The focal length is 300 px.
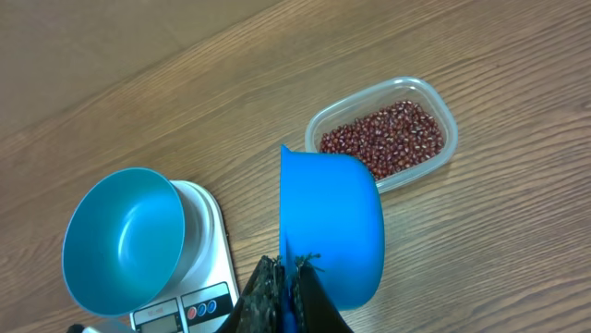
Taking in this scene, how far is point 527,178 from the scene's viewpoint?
1.140 ft

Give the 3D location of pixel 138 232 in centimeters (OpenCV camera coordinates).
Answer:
(-21.5, 9.4, 41.4)

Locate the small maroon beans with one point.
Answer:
(383,139)

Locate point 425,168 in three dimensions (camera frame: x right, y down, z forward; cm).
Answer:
(13.9, 0.4, 31.4)

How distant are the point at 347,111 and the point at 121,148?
0.400m

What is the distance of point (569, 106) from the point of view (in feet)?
1.182

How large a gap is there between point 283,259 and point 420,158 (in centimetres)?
28.7

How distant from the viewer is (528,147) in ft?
1.174

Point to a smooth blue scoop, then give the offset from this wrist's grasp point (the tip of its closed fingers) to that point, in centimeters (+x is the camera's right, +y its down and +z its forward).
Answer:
(333, 222), offset (1.3, -1.6, 0.2)

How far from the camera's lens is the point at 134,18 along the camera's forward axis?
48.2 cm

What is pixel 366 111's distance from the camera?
0.381 metres

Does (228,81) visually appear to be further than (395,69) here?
Yes

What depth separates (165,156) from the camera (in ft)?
1.614

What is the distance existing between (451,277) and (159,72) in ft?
1.864

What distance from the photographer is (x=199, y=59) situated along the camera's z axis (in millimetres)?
542

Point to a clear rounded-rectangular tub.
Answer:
[416,88]

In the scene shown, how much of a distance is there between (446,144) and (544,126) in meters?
0.152

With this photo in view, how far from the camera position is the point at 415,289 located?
0.342 m

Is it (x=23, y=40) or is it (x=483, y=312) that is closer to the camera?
(x=483, y=312)

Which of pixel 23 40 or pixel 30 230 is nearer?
pixel 23 40
